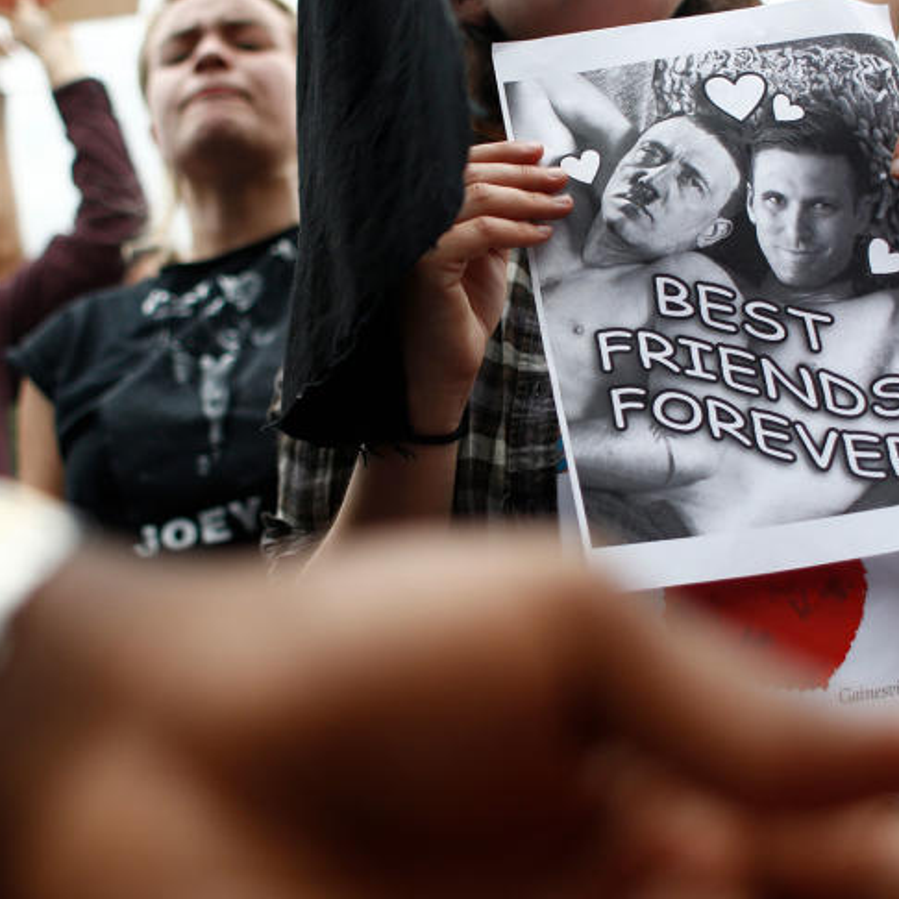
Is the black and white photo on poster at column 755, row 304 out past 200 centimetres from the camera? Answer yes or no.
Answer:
no
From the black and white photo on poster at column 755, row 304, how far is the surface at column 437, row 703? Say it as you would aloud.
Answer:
forty-three centimetres
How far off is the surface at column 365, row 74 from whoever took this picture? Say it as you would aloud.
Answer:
sixty-one centimetres
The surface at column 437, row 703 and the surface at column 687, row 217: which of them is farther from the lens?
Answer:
the surface at column 687, row 217
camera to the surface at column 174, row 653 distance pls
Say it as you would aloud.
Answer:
thirty-two centimetres
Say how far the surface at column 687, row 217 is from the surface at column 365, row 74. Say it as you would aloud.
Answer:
twenty centimetres
